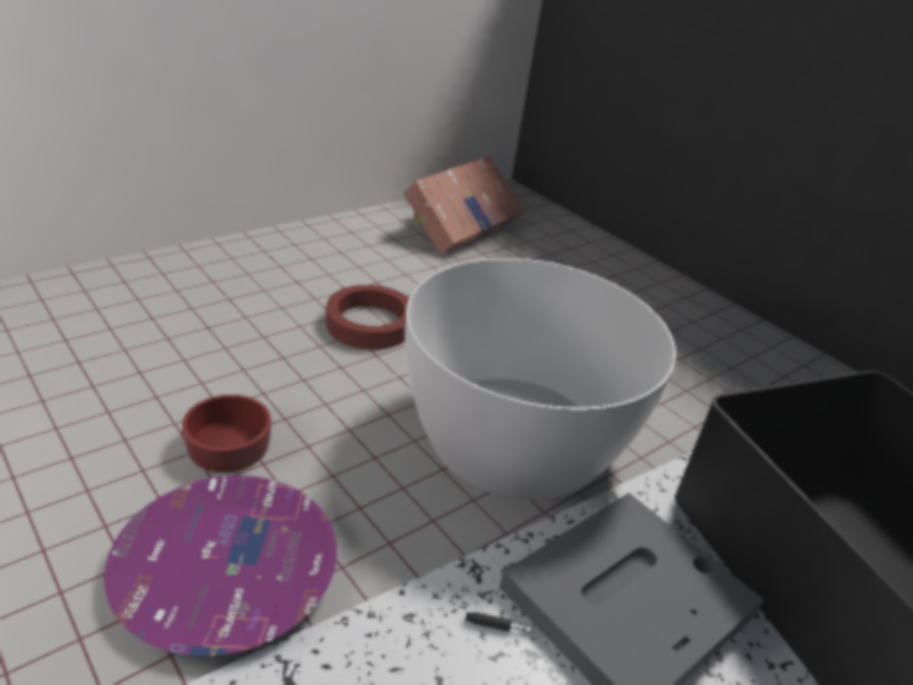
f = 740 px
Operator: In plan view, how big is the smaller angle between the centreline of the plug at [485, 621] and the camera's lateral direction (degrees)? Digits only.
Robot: 9
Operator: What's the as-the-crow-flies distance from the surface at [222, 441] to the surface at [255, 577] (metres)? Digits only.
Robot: 0.16
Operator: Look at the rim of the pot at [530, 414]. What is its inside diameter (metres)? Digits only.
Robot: 0.23
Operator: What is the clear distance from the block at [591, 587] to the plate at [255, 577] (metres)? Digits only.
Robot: 0.13
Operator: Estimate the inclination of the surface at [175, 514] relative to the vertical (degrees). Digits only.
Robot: 72
